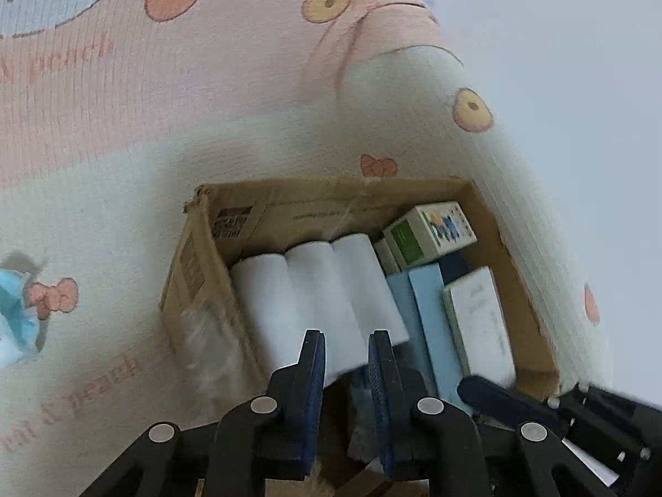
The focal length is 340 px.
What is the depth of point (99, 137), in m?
0.278
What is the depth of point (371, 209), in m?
0.264
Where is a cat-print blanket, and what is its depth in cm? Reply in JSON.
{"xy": [81, 107], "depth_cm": 25.2}
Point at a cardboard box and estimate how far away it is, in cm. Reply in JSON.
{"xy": [270, 211], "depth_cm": 19.4}
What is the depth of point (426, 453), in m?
0.067
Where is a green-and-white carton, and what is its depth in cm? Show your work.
Position in the image: (430, 231)
Endpoints: (416, 206), (439, 257)
Size in pixels = sqrt((439 - 416)^2 + (257 - 206)^2) = 56 px
Actual size ≈ 4.7 cm
Depth = focal length * actual size / size in pixels = 340 * 4.7 / 56 = 28.5 cm
